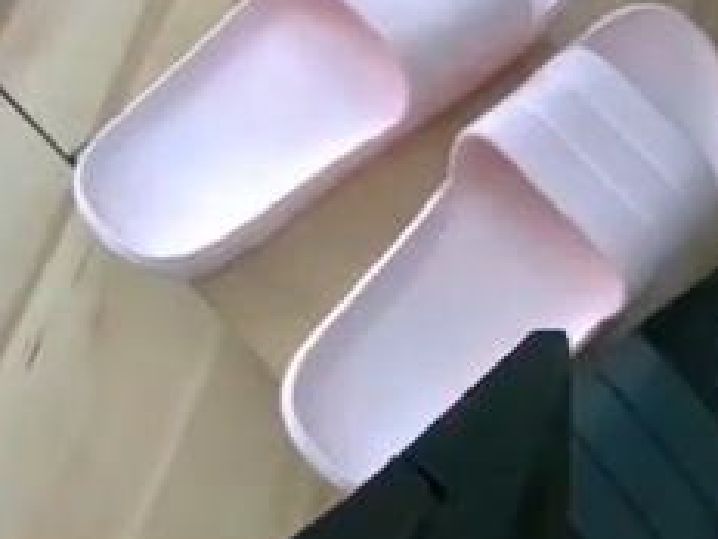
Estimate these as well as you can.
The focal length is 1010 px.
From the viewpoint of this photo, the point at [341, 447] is 39.8 cm away.
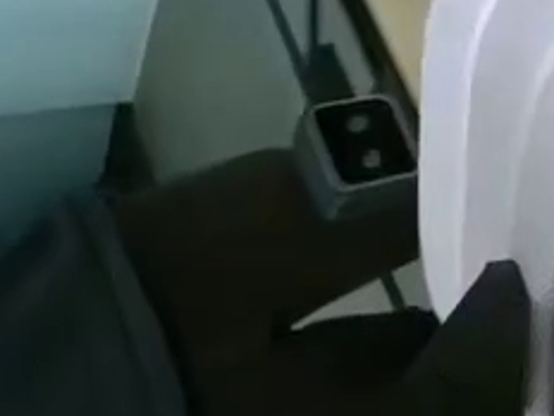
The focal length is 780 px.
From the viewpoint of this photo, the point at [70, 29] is 345.9 cm away.
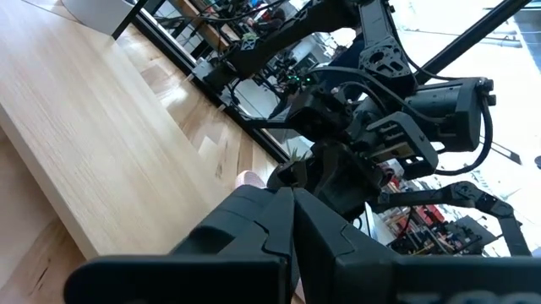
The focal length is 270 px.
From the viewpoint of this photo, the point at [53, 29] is 29.8 cm away.
